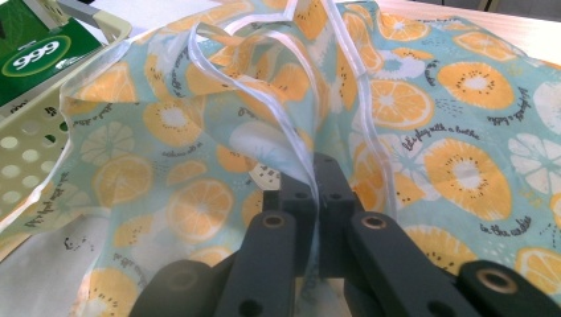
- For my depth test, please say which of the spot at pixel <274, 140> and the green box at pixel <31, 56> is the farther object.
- The green box at pixel <31, 56>
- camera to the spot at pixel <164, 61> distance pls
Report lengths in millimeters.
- Approximately 146 millimeters
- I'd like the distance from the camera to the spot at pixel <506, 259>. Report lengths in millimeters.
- Approximately 148 millimeters
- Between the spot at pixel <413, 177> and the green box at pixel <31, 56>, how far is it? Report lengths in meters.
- Approximately 0.303 meters
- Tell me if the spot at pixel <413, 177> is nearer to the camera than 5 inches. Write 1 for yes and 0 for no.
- 0
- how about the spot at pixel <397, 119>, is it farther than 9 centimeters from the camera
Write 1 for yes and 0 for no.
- 1
